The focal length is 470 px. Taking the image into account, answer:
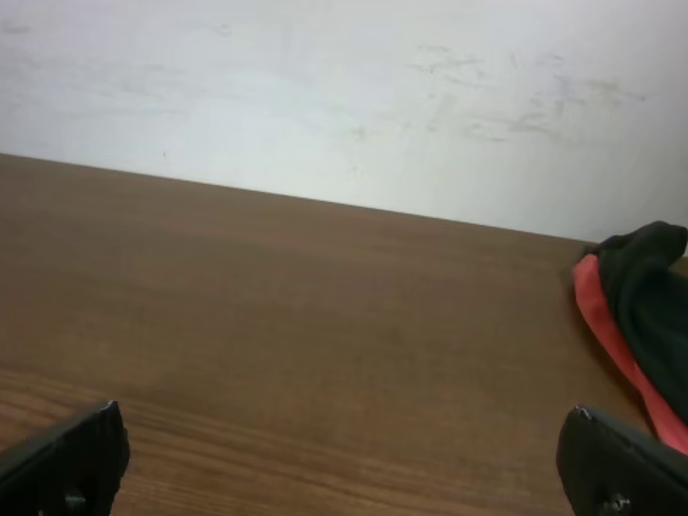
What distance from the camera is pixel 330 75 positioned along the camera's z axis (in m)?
0.56

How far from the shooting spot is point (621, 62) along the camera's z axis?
0.51 metres

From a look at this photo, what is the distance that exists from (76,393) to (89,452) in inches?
10.85

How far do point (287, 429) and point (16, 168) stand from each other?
582 millimetres

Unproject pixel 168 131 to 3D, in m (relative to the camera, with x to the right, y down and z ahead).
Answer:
(-0.236, -0.171, 0.623)

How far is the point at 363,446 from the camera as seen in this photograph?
11.78 inches

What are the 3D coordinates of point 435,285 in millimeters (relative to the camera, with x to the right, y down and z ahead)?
(94, 29, 480)

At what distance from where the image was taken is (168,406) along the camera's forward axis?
31.2cm

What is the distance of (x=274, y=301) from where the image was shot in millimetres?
427

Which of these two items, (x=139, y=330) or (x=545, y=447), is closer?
(x=545, y=447)

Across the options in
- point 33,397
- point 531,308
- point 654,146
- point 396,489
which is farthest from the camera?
point 654,146

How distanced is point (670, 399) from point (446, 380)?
6.21 inches

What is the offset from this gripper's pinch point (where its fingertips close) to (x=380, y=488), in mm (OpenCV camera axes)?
(22, 102, 180)

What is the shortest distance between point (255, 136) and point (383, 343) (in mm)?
351

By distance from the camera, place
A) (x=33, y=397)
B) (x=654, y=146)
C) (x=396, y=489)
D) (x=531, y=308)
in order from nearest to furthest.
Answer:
1. (x=396, y=489)
2. (x=33, y=397)
3. (x=531, y=308)
4. (x=654, y=146)

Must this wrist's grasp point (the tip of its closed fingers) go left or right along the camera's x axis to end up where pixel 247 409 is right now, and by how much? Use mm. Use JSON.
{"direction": "left", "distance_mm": 65}

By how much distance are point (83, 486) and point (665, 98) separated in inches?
25.09

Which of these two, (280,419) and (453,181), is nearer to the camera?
(280,419)

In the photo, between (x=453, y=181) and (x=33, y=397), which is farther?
(x=453, y=181)

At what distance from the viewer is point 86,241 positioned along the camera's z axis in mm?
489

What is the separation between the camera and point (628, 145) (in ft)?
1.80

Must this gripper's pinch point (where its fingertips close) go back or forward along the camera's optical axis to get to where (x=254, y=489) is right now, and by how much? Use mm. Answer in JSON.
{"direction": "forward", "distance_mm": 171}

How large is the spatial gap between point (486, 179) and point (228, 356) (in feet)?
1.31

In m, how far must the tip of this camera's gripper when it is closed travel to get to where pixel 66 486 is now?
0.05

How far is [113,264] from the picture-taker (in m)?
0.46

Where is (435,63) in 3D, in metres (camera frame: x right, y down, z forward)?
(0.106, -0.226, 0.539)

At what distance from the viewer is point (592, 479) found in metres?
0.08
